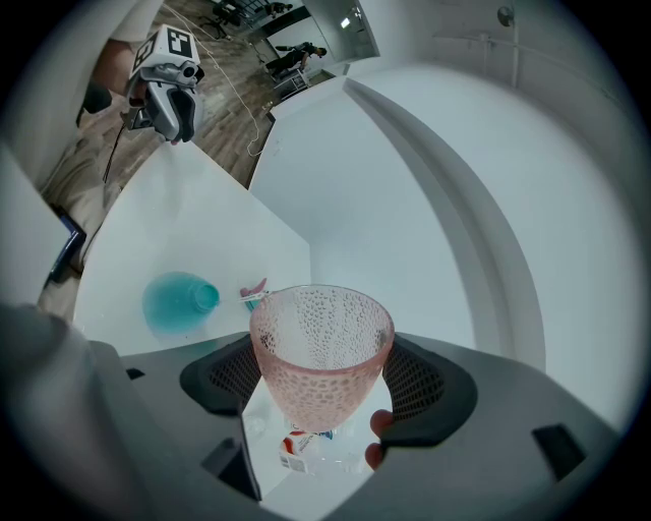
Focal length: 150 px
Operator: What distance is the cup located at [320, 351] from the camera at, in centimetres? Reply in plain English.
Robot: Seen from the camera, the cup located at [320, 351] lies at a depth of 10.9 cm.
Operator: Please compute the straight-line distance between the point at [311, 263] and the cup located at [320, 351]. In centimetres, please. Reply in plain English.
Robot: Taking depth into account, the point at [311, 263] and the cup located at [320, 351] are 62.2 cm apart.
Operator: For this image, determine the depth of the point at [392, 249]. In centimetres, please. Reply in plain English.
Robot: The z-distance from the camera to the point at [392, 249] is 59.6 cm.
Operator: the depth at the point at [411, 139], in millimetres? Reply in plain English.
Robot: From the viewpoint of this photo, the point at [411, 139] is 782 mm away.
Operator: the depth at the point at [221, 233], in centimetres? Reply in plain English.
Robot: The distance between the lens and the point at [221, 233] is 29.5 cm.
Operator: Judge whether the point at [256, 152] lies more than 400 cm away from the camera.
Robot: no
